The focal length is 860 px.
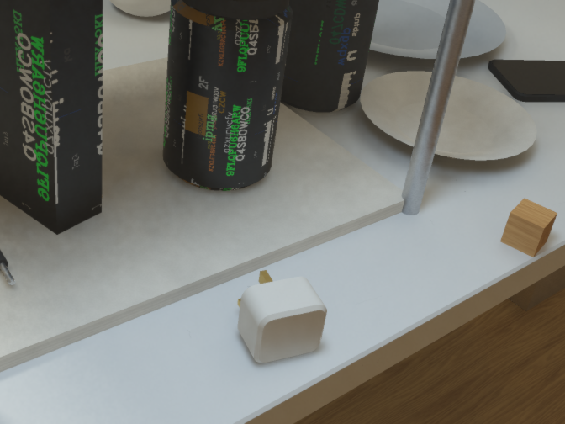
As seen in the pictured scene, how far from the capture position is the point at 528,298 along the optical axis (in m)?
2.006

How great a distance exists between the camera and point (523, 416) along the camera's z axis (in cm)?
175.1

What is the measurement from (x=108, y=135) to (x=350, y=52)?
21.1cm

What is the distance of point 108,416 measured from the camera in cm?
44.5

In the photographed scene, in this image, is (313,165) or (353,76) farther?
(353,76)

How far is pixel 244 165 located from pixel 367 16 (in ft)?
0.633

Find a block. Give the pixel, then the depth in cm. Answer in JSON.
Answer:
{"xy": [528, 227], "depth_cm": 59.9}

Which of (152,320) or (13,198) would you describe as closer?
(152,320)

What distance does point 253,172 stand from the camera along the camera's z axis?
60.1 cm

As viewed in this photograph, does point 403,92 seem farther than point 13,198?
Yes

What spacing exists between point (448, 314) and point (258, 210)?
0.480 feet

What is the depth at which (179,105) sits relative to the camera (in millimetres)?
573

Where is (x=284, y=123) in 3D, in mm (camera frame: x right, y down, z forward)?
(2, -72, 696)

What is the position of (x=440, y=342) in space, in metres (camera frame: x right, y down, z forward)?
(0.352, 0.292, 1.902)

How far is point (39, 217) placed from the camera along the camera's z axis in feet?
1.793

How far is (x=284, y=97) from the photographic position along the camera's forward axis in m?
0.737

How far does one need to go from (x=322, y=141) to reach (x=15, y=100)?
255 mm

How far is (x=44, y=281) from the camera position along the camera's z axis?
19.94 inches

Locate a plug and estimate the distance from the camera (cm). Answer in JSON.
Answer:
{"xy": [281, 318], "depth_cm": 47.0}
